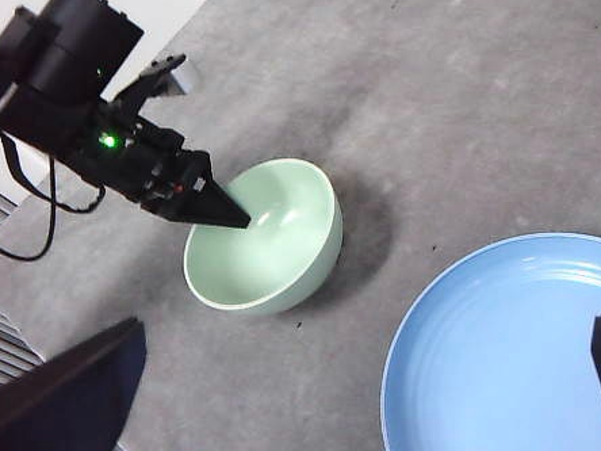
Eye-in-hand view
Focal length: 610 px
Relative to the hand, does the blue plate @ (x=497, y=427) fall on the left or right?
right
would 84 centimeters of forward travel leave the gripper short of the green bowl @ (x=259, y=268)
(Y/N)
N.
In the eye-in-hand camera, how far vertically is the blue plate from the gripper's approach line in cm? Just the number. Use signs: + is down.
19.3
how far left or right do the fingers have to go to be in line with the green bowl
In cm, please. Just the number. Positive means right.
-9.2
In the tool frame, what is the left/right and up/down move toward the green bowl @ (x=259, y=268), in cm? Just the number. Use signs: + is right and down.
-9.2, 17.6
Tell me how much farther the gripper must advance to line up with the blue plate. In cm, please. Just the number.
18.6
